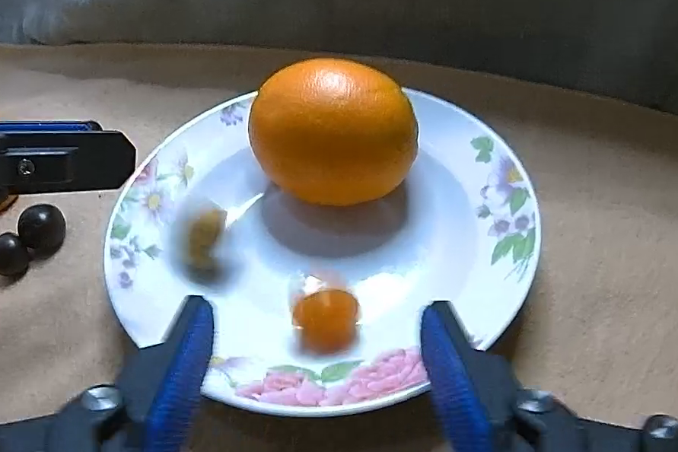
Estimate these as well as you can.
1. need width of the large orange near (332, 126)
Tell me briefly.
The large orange near (332, 126): about 0.072 meters.
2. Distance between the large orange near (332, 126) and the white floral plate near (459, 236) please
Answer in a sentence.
That's roughly 0.070 meters.
